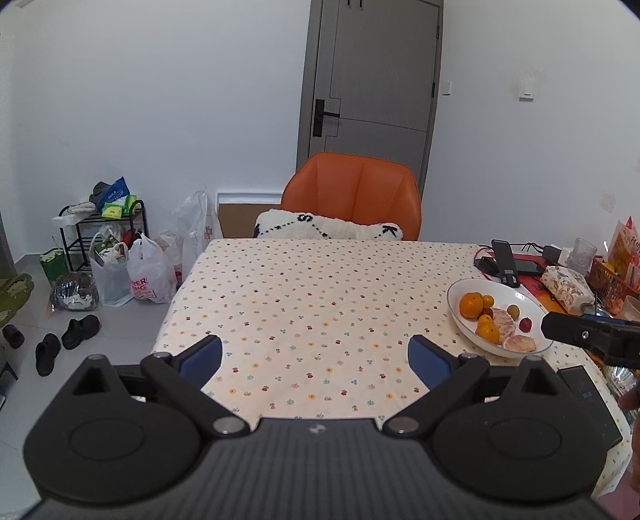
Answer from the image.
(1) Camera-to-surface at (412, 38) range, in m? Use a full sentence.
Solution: The camera depth at the surface at (412, 38) is 1.43 m.
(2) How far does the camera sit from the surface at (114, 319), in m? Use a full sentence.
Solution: The depth of the surface at (114, 319) is 1.38 m.
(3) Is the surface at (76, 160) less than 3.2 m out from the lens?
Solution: yes
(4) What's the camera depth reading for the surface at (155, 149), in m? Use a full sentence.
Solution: Along the camera's viewing axis, the surface at (155, 149) is 1.56 m out.
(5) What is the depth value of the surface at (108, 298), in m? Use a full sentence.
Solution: From the viewpoint of this photo, the surface at (108, 298) is 1.44 m away.
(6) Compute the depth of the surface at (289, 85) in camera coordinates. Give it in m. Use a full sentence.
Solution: Seen from the camera, the surface at (289, 85) lies at a depth of 1.52 m.
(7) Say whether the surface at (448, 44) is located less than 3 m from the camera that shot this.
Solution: yes
